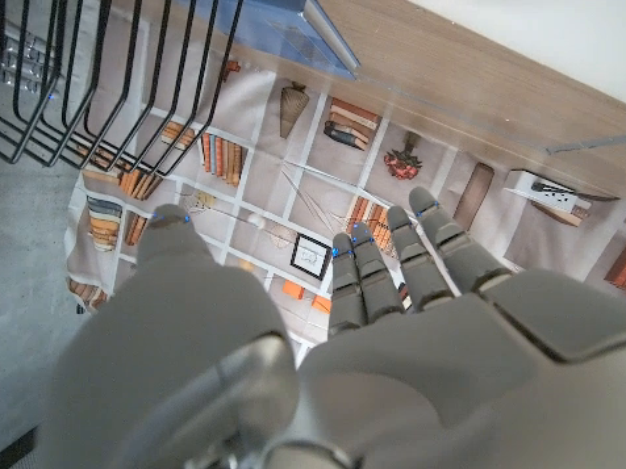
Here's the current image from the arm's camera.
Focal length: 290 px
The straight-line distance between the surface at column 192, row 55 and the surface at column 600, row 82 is 91.0 cm.
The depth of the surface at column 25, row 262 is 110.7 cm.
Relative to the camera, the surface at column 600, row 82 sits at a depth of 21.0 cm.
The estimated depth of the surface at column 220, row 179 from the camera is 89.8 cm.
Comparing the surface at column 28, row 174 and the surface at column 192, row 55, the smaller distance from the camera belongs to the surface at column 192, row 55.
